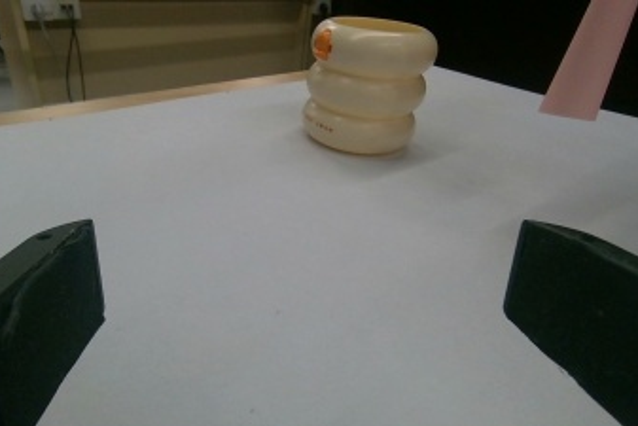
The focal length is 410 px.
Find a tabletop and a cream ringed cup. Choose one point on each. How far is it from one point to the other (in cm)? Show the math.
Tabletop: pixel (237, 284), depth ≈ 21.5 cm
Cream ringed cup: pixel (370, 86), depth ≈ 32.5 cm
Gap in the image plane ≈ 17.3 cm
Depth gap = 32.5 - 21.5 = 11.0 cm
Straight-line distance = √(gap in the image plane² + depth gap²) = √(17.3² + 11.0²) = 20.5 cm
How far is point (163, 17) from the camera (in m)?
1.49
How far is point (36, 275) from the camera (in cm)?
6.9
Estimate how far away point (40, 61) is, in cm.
135.8
